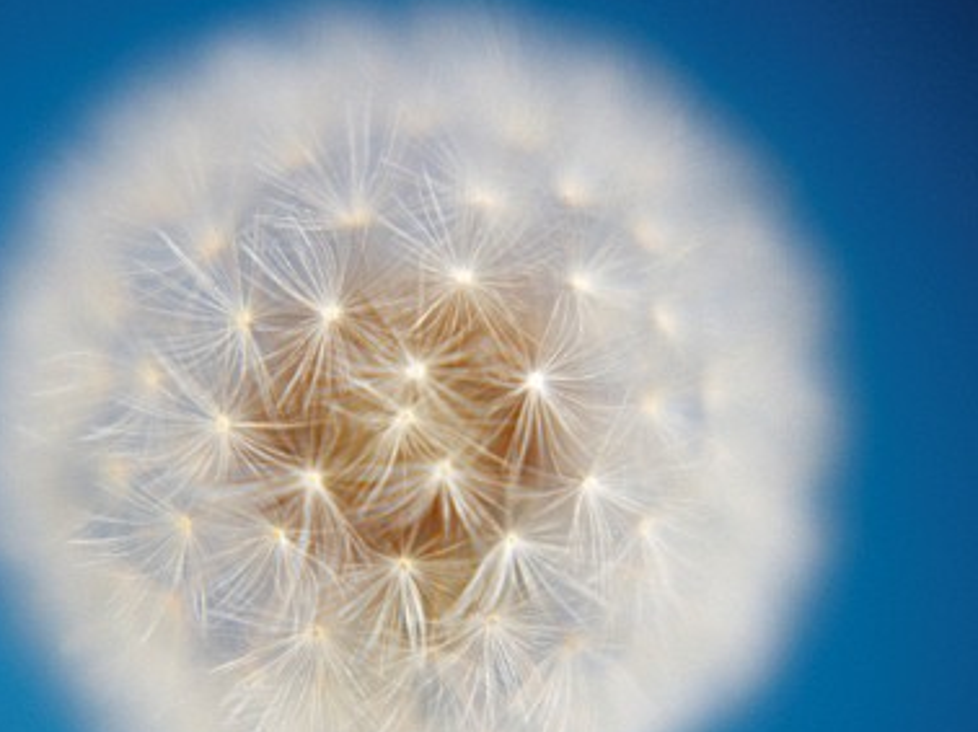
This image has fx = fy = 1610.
How far into the scene is the dandelion seed located at (402, 430), counting from the camera (cm)? Return JSON.
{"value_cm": 7.6}
What distance separates point (642, 681) from the camera (cm)? Return JSON.
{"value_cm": 8.5}
In this picture, how far from the camera is point (203, 21) (cm)? Return JSON.
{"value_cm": 9.0}
Measure the straight-line distance from the dandelion seed located at (402, 430) to point (477, 650). Report lengths in cm. Return JSON.
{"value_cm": 1.2}
Point (521, 516) — depth (cm)? Return JSON.
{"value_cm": 7.8}
Please tell me the depth of point (477, 650) as seen from the camera. Report lengths in cm. Return JSON.
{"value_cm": 7.9}
